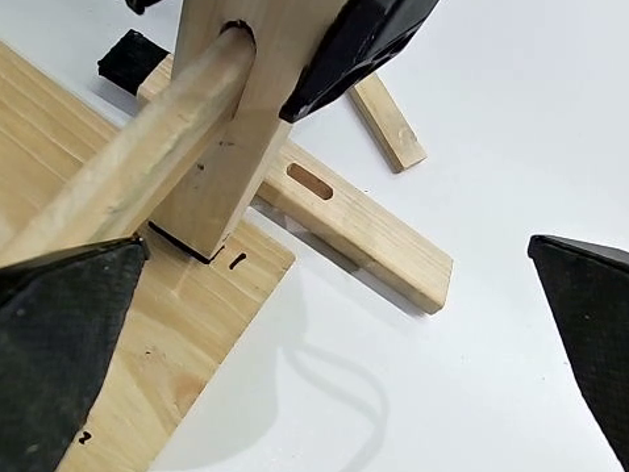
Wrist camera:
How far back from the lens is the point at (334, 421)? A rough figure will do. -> About 23 cm.
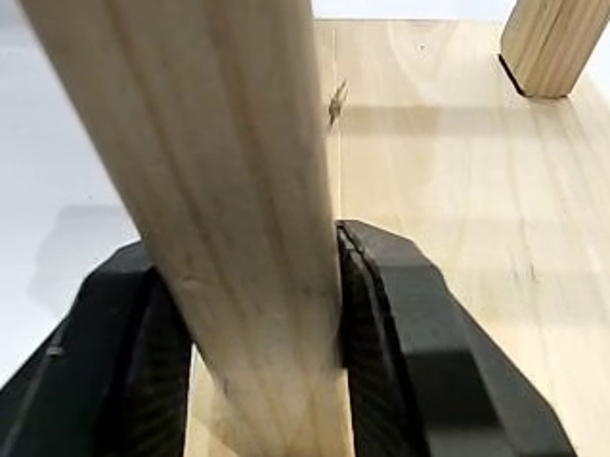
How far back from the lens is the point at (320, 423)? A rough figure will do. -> About 11 cm.
